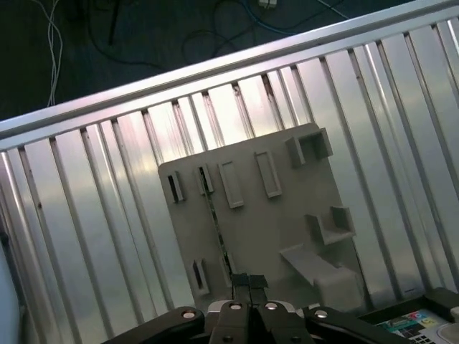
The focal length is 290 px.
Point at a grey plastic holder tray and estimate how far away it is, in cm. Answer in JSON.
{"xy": [285, 226], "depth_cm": 34.7}
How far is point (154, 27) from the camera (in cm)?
118.7
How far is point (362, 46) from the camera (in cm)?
36.5
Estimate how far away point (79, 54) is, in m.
1.18
